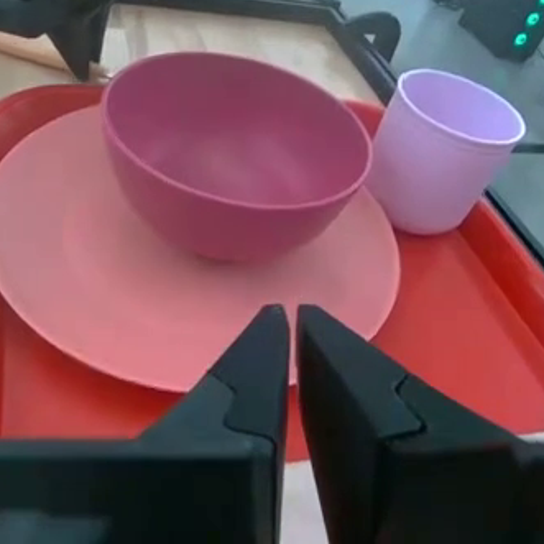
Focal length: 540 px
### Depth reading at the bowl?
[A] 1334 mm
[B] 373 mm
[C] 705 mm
[B]

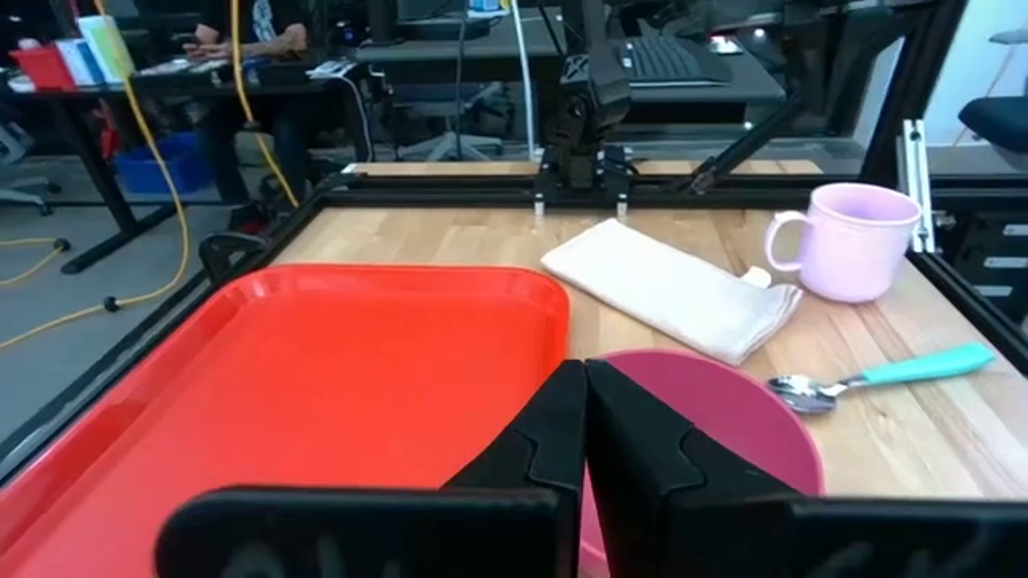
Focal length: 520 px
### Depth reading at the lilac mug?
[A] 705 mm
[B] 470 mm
[B]

